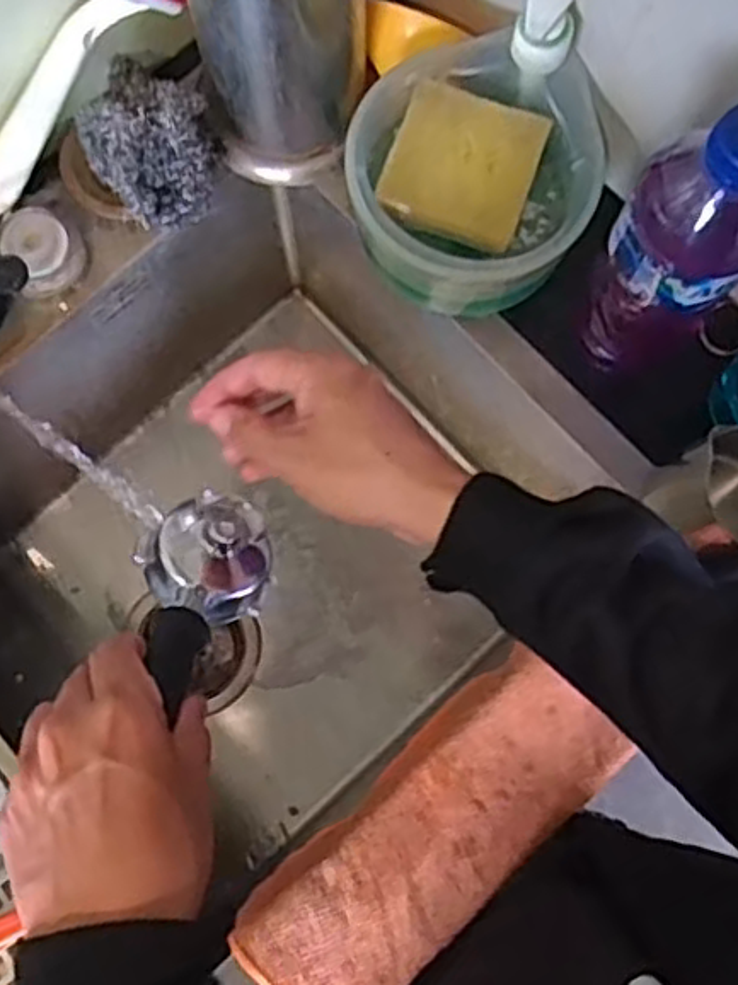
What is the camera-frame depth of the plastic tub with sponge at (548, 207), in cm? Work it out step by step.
Opposite edges: (475, 37), (475, 317)
Actual span across the view ≈ 16.3 cm
Span in pixels = 317 - 37 = 280 px
Focal length ≈ 960 px
Distance = focal length · actual span / span in pixels = 960 · 16.3 / 280 = 55.9 cm
